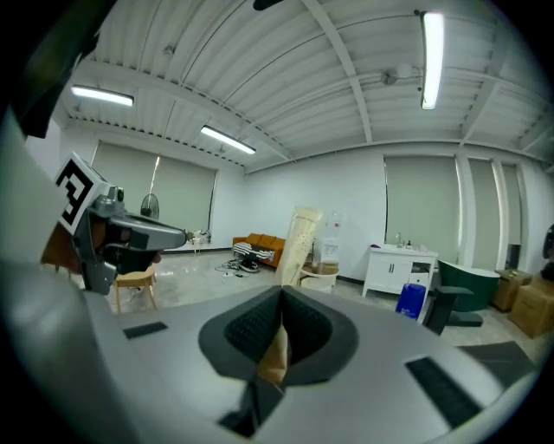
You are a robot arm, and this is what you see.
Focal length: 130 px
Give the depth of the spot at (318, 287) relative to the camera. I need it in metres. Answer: About 1.766 metres.
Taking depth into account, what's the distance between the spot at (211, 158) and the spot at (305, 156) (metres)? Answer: About 2.855 metres.
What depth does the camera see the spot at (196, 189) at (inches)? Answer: About 136.9 inches.
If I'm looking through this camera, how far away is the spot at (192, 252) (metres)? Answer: About 3.341 metres.
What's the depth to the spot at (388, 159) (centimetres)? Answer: About 202.1 centimetres.
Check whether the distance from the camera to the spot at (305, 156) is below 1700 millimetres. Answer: No.
